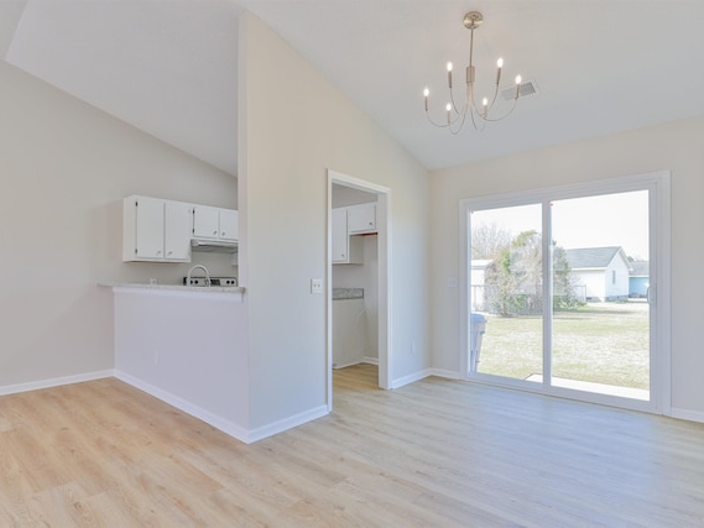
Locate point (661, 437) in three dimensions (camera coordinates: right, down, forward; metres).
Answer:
(2.19, 1.23, 2.82)

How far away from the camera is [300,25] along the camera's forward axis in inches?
116

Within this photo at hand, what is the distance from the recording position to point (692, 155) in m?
3.13

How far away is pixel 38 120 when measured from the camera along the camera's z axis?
4.28 metres

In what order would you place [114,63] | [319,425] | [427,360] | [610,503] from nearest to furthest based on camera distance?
[610,503] → [319,425] → [114,63] → [427,360]

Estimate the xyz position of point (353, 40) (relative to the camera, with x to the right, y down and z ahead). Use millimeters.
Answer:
(11, -1665, 2998)

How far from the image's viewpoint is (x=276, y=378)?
118 inches

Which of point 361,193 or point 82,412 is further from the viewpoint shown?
point 361,193

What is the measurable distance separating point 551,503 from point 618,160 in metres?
2.88

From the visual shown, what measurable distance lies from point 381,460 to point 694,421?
2541mm

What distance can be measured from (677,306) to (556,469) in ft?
5.98

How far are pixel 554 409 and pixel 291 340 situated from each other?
2.32 meters

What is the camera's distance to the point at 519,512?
1954 mm

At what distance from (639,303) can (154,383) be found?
448 cm

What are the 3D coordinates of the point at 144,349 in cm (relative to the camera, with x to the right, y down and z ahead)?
(-211, 87, 415)

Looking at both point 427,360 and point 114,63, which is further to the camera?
point 427,360

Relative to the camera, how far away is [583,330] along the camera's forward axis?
366cm

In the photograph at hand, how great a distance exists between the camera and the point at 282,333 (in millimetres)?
3050

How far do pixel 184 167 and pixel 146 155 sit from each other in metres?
0.47

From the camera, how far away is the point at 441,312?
181 inches

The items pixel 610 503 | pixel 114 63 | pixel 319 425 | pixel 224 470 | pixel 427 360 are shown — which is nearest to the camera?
pixel 610 503

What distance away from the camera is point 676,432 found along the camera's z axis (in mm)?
2892

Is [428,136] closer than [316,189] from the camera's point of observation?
No
